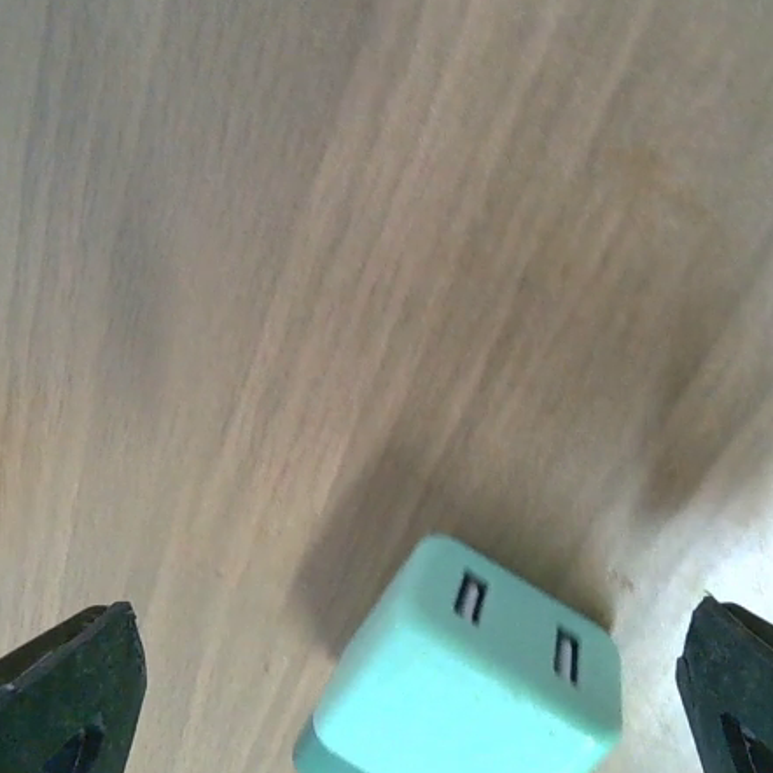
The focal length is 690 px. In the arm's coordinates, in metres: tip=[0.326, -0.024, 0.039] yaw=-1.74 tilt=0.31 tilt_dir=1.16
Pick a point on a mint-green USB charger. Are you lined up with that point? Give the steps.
Mint-green USB charger: pixel (469, 709)
Where the gripper would land: (430, 606)
Gap right in the picture ≈ 0.007 m
Gap up in the picture ≈ -0.014 m
Picture right, in the arm's axes = (cos(yaw), sin(yaw)) = (cos(-1.74), sin(-1.74)) = (-0.168, -0.986)
Picture up, in the arm's axes = (-sin(yaw), cos(yaw)) = (0.986, -0.168)
Move = gap right * picture right + gap up * picture up = 0.007 * (-0.168, -0.986) + (-0.014) * (0.986, -0.168) = (-0.015, -0.005) m
New position = tip + move = (0.326, -0.024) + (-0.015, -0.005) = (0.311, -0.029) m
Length of the move = sqrt((-0.015)^2 + (-0.005)^2) = 0.016 m
Lined up (within 0.02 m)? 0.016 < 0.02, so yes
